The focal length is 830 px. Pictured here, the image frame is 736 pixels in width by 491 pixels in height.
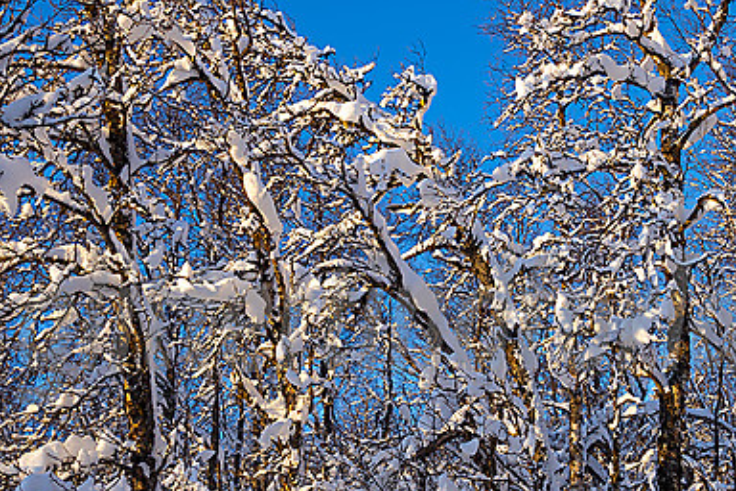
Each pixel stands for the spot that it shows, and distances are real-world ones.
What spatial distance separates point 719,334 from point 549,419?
1721mm

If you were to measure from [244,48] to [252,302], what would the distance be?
271cm

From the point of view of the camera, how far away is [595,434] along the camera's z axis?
30.0 feet

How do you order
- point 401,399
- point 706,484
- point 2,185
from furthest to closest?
point 706,484
point 401,399
point 2,185

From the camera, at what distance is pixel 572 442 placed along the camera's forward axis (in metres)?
8.89

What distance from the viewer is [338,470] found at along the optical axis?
7176 mm

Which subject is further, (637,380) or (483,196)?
(637,380)

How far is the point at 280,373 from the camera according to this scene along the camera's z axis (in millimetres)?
6720

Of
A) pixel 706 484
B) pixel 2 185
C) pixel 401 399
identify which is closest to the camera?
pixel 2 185

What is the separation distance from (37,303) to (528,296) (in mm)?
4318

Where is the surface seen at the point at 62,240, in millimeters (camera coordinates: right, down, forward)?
(-2409, -7, 7148)

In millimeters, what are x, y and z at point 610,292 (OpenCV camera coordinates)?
(2122, 407, 7008)

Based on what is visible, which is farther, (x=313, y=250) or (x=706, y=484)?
(x=706, y=484)

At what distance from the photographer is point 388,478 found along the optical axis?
7000 millimetres

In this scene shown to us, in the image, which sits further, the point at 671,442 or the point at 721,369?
the point at 721,369

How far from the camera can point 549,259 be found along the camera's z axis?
24.4 ft

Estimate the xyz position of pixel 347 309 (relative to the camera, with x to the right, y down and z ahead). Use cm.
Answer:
(-14, 52, 665)

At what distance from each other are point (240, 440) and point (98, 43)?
6.23 metres

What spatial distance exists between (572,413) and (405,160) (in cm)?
470

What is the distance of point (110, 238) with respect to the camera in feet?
21.6

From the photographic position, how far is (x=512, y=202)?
7.98 m

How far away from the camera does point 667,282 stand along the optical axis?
6.66 meters

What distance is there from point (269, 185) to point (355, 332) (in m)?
1.88
